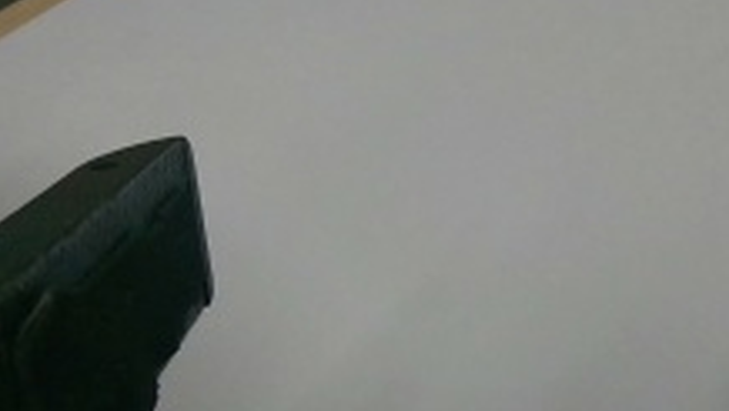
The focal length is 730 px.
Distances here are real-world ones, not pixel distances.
[request] What's the as-the-crow-flies distance from the spot at <101, 405> to the spot at <616, 242>?
[reply] Approximately 13.9 cm.
[request] The spot at <476, 35> — depth?
[reply] Approximately 27.1 cm.
[request] Is the spot at <616, 242> out past 30 cm from the camera?
[reply] No.
